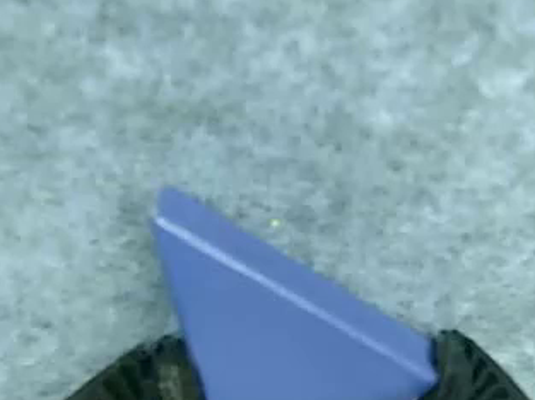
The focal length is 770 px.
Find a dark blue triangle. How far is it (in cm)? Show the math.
Position in the image: (303, 366)
Endpoints: (196, 364), (376, 310)
Size in pixels = √((376 - 196)² + (364 - 310)²) = 188 px
Physical size ≈ 2.6 cm
Depth = focal length × physical size / size in pixels = 770 × 2.6 / 188 = 10.6 cm
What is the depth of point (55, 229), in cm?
10.6
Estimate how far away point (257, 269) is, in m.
0.099
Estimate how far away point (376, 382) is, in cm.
10.6
